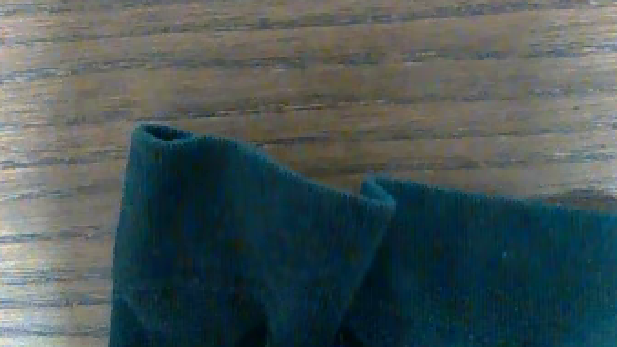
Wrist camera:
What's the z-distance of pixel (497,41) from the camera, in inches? 3.5in.
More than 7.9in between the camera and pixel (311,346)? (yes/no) No.
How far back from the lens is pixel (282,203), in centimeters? 9.4cm.
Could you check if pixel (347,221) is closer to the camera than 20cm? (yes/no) Yes.
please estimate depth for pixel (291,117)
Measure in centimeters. 9.2cm.
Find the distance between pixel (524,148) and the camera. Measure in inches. 3.6in.
